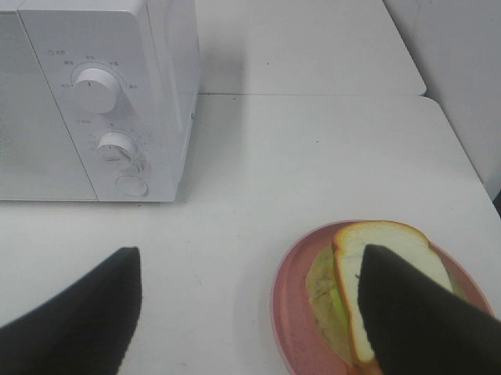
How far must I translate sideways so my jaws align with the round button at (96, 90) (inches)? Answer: In the left-right direction, the round button at (96, 90) is displaced from the claw by 5.0 in left.
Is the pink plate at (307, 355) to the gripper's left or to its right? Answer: Relative to the end effector, the pink plate at (307, 355) falls on the right.
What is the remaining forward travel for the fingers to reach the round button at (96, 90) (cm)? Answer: To be level with the round button at (96, 90), the gripper must still advance 24.2 cm.
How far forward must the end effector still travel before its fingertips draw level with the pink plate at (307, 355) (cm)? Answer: Moving straight along its axis, the tool tip reaches the level of the pink plate at (307, 355) after 17.8 cm.
